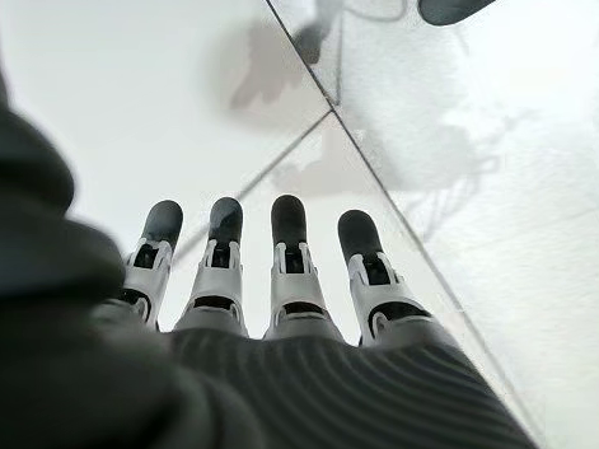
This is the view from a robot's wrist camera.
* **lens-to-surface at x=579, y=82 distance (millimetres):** 502
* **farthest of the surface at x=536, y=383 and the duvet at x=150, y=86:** duvet not found
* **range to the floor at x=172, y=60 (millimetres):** 322
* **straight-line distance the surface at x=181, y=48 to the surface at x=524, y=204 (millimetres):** 491
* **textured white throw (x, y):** not visible
